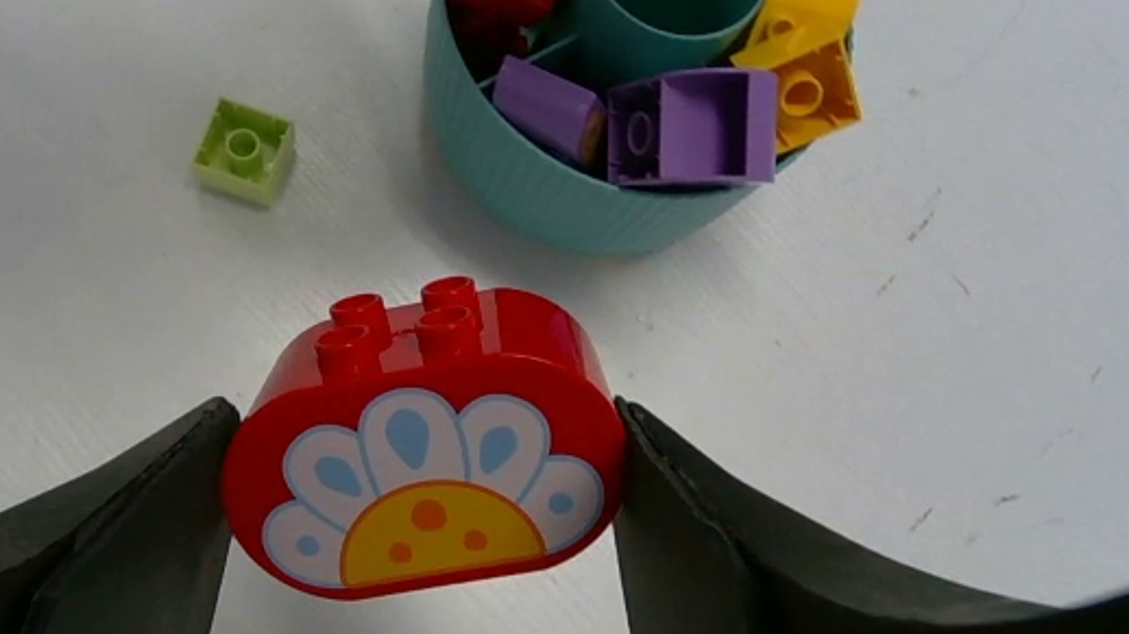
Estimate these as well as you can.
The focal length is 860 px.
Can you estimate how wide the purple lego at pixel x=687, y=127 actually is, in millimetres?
around 33 mm

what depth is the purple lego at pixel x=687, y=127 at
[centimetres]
around 25.1 cm

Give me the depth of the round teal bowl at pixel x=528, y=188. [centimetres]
around 29.8 cm

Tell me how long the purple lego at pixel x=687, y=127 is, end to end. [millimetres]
around 52 mm

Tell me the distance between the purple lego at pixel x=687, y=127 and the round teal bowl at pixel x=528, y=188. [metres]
around 0.065 m

